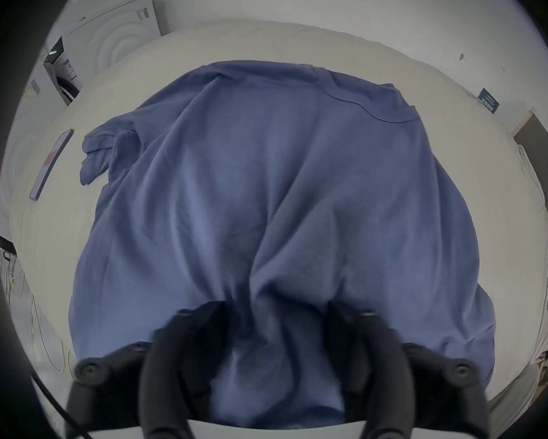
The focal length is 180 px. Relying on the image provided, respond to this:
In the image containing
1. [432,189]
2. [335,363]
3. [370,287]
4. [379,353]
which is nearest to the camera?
[379,353]

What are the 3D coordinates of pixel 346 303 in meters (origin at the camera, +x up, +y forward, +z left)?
(-0.055, 0.107, -0.048)

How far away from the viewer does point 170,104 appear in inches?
6.64

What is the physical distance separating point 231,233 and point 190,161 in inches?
3.03

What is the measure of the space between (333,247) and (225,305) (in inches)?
3.17

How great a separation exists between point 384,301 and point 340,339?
0.159ft

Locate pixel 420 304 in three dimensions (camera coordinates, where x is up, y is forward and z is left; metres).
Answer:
(-0.067, 0.104, -0.117)

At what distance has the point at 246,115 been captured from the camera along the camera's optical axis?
6.51 inches

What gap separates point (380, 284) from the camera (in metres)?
0.110

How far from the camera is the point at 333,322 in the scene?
0.096 meters

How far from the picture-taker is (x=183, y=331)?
0.066 meters

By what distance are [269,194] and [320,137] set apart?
0.078 metres

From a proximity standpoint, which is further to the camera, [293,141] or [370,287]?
[293,141]

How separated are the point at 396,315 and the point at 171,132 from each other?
0.248 meters

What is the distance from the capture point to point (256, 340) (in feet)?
0.331

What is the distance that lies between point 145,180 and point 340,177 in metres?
0.168

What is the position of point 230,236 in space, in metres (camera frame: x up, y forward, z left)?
(-0.011, 0.121, 0.029)

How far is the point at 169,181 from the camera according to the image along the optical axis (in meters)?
0.138

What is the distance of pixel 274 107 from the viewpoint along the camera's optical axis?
0.559 feet

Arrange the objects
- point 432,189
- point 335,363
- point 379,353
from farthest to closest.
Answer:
point 432,189 → point 335,363 → point 379,353

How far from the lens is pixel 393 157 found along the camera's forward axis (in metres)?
0.156

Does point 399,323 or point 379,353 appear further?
point 399,323

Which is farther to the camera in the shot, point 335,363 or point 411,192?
point 411,192
